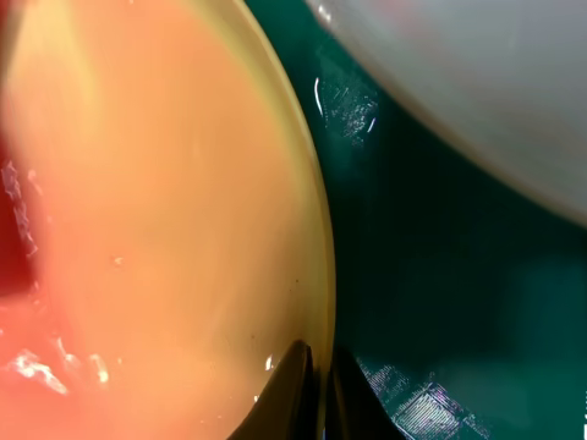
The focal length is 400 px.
1. dist the point at 580,205 to the point at pixel 466,307? Use a full sentence.
The point at 580,205 and the point at pixel 466,307 sit about 3 centimetres from each other.
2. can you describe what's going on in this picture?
it's a close-up view of a smooth, shiny orange-yellow round item on the left, with part of a pale, curved item in the upper right. between them is a dark green, glossy surface, and the dark tips of a gripper show at the bottom by the orange item's rim. there's also a blurry red shape at the left edge.
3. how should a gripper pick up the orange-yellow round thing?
pinch it gently by its thin rim, with one fingertip on each side of the edge.
4. Depth of the point at pixel 541,99 from the viewer? Use a full sentence.
Along the camera's viewing axis, the point at pixel 541,99 is 8 centimetres out.
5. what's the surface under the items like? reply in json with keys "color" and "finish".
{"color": "dark green", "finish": "glossy"}
